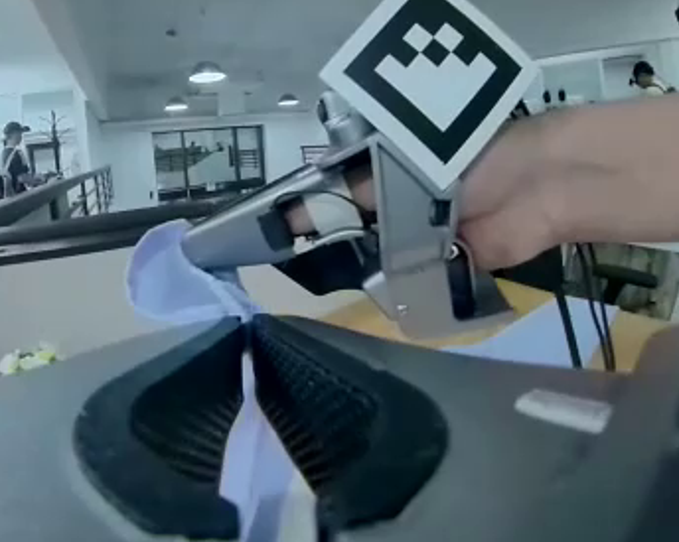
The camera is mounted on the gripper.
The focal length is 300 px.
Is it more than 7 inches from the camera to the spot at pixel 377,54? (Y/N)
N

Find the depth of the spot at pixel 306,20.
Roughly 4031 millimetres from the viewpoint.

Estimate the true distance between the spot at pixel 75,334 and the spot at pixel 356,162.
Close to 491 millimetres.

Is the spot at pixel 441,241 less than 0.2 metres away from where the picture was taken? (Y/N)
Y

